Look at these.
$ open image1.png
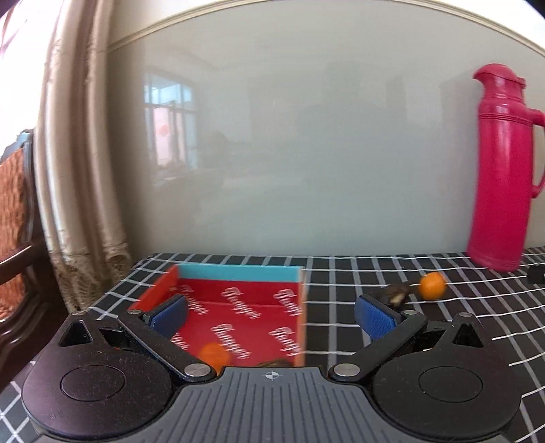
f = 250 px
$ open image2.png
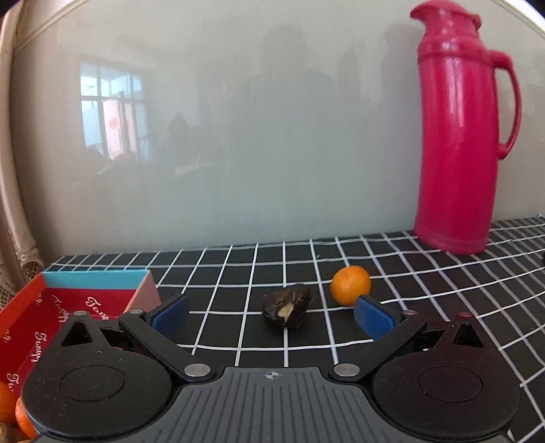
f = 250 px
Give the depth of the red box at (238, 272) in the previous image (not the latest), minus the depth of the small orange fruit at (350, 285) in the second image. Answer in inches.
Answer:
3.9 in.
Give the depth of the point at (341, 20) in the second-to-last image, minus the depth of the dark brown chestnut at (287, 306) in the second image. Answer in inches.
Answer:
5.7 in.
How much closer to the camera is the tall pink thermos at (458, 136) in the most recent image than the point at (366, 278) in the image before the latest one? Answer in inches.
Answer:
5.0 in.
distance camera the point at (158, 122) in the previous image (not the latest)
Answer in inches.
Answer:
About 18.7 in.
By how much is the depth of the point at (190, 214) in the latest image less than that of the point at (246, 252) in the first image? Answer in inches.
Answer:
5.1 in.
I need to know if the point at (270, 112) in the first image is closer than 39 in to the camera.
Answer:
Yes.
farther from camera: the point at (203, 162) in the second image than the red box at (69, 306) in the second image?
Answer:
Yes.
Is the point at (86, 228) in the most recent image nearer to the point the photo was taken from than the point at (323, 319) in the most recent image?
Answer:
No.
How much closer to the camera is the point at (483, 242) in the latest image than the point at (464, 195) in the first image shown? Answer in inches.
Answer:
4.9 in.
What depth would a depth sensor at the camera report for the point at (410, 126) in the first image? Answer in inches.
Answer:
About 15.6 in.
